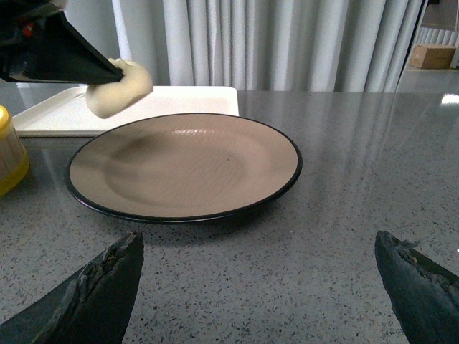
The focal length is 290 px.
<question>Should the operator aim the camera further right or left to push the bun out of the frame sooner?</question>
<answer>Right</answer>
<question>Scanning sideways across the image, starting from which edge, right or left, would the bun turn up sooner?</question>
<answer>Left</answer>
